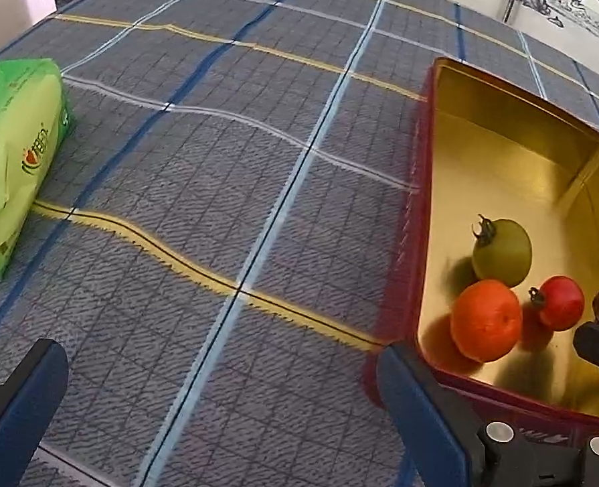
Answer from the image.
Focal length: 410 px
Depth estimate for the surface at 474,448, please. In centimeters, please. about 7.1 cm
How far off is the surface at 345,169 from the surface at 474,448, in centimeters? about 20.3 cm
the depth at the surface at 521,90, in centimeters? about 27.1 cm
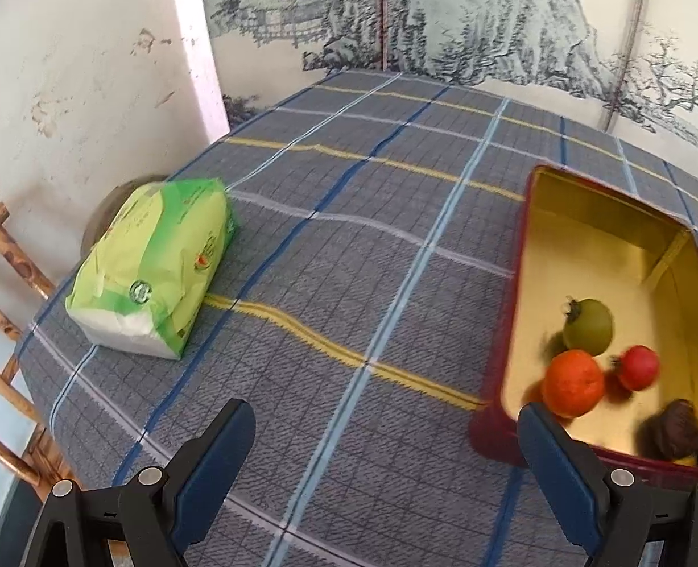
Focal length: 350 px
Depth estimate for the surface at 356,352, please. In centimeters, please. about 21.1 cm
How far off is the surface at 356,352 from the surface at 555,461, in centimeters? about 14.8 cm
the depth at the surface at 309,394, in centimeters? about 19.4 cm
